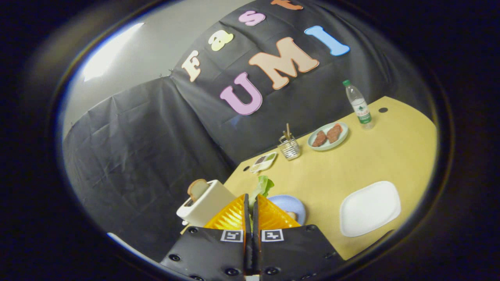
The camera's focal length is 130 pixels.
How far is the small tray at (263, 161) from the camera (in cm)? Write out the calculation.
Actual size ≈ 18.0 cm
Edges: (249, 170), (276, 156)
Apparent size = √((276 − 249)² + (170 − 156)²) = 30 px
Distance = focal length × actual size / apparent size = 130 × 18.0 / 30 = 78.0 cm
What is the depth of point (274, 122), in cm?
89.9
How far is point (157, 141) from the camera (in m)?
0.792
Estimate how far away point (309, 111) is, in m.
0.761
